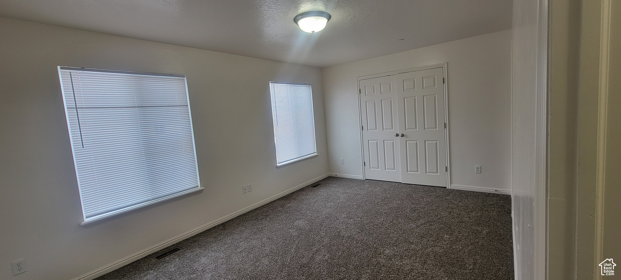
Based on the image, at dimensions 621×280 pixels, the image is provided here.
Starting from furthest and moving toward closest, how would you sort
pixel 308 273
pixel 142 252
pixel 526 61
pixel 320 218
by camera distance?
pixel 320 218 → pixel 142 252 → pixel 308 273 → pixel 526 61

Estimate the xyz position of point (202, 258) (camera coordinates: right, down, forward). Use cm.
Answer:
(-120, 132, 279)

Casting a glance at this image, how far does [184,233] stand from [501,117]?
15.9 ft

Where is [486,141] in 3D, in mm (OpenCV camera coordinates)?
(2805, 31, 3994)

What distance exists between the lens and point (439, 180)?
450cm

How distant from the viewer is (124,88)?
2805mm

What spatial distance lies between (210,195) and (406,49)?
3.99 meters

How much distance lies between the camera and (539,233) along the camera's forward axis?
1.45 ft

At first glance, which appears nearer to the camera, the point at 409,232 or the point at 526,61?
the point at 526,61

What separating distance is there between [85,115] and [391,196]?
423cm

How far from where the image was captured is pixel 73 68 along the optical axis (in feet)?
8.11

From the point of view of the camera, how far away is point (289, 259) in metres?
2.65

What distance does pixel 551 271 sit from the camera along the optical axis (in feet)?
1.23

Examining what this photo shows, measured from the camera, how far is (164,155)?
124 inches

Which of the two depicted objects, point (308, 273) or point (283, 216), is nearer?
point (308, 273)

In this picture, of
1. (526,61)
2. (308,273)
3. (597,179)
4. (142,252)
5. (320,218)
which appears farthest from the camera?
(320,218)

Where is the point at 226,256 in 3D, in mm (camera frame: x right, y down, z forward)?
(-934, 1295, 2797)

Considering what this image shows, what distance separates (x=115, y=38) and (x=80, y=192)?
1.66 m

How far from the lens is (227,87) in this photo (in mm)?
3812

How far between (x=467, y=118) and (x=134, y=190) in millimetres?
4837

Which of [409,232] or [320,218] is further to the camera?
[320,218]

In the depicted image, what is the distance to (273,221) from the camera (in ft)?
11.9

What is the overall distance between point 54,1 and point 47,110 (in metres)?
1.02
